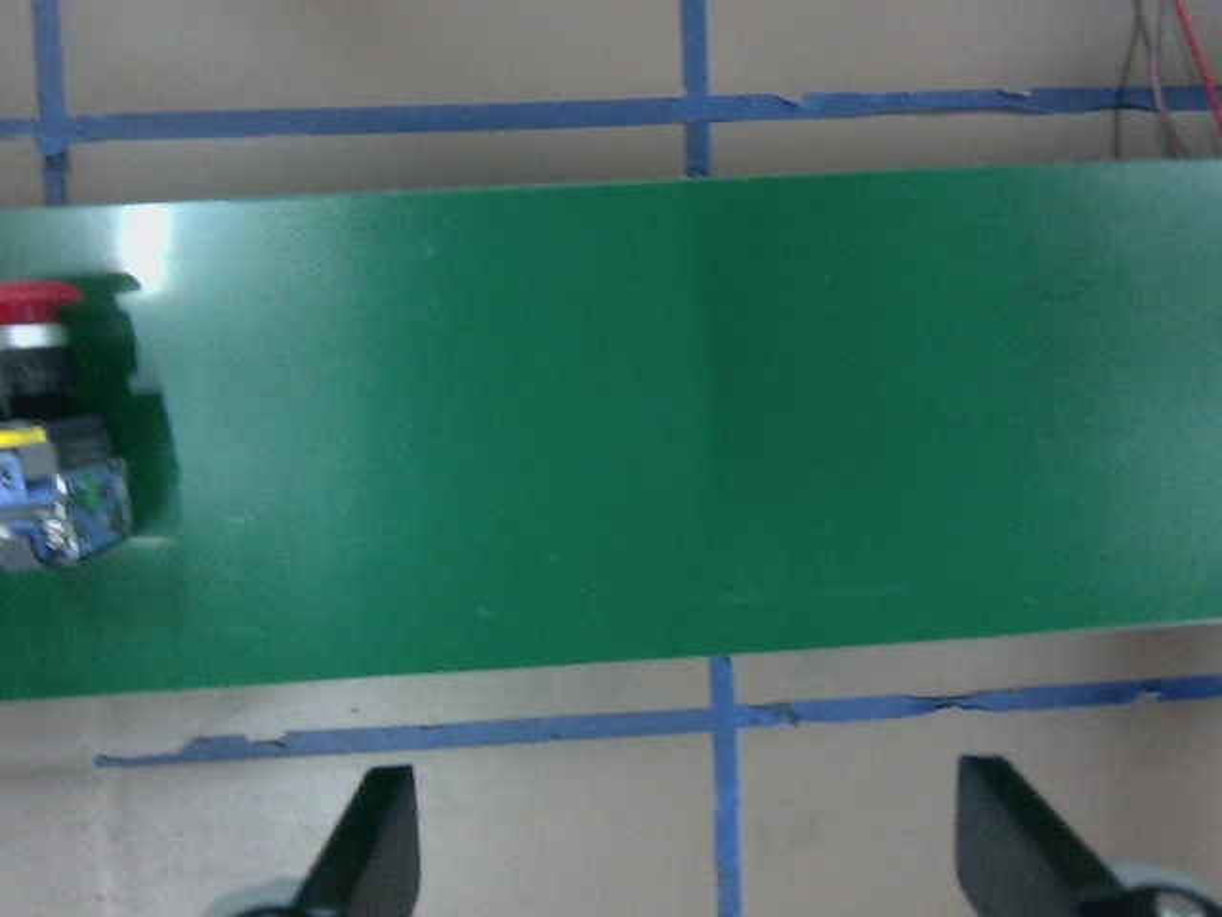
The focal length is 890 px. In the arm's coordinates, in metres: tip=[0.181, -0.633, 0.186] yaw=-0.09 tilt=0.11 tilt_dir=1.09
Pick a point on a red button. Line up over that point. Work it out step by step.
Red button: pixel (27, 300)
Going straight down, the gripper lands at: (637, 637)
Gap right in the picture ≈ -0.171 m
Gap up in the picture ≈ 0.105 m
Picture right, in the arm's axes = (cos(yaw), sin(yaw)) = (cos(-0.09), sin(-0.09)) = (0.996, -0.090)
Picture up, in the arm's axes = (-sin(yaw), cos(yaw)) = (0.090, 0.996)
Move = gap right × picture right + gap up × picture up = -0.171 × (0.996, -0.090) + 0.105 × (0.090, 0.996) = (-0.161, 0.120) m
Target = tip + move = (0.181, -0.633) + (-0.161, 0.120) = (0.020, -0.513) m
Distance to move = √((-0.161)² + 0.120²) = 0.201 m
Lined up before the move (within 0.02 m)? 0.201 ≥ 0.02, so no
